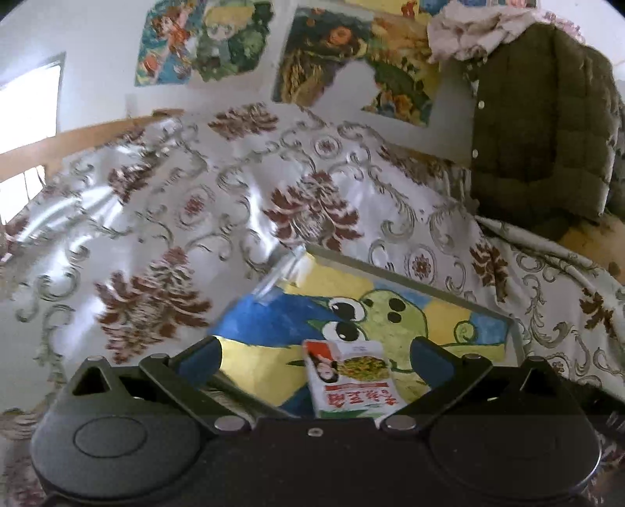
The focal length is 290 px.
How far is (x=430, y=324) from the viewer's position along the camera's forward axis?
0.379 metres

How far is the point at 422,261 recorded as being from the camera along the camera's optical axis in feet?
1.568

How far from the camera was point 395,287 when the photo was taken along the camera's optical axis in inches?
16.45

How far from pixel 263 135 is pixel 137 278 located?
0.383 metres

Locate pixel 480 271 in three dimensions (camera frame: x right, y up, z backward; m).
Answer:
(0.318, -0.004, -0.502)

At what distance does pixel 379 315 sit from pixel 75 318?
15.00 inches

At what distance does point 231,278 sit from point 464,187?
2.225 feet

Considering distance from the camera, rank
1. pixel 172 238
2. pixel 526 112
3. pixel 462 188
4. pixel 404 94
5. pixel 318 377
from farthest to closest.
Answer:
pixel 404 94, pixel 462 188, pixel 526 112, pixel 172 238, pixel 318 377

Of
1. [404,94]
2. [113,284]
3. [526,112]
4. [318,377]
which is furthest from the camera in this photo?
[404,94]

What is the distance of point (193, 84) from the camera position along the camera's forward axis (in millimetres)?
799

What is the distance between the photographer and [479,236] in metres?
0.551

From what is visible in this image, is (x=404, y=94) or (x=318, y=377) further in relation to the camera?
(x=404, y=94)

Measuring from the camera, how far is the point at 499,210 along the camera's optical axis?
0.609 metres

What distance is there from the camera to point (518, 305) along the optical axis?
0.428m

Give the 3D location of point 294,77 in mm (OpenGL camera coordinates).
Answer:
(-69, 625, -801)

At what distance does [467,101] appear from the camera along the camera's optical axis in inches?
31.82

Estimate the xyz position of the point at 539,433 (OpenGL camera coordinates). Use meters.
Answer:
(0.051, -0.038, -0.044)

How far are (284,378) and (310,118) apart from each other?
0.572 meters

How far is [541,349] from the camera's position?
1.110 ft

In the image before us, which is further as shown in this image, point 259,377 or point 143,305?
point 143,305

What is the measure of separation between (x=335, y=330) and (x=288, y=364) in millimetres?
79

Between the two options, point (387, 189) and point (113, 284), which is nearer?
point (113, 284)

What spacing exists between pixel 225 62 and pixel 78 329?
0.929 m
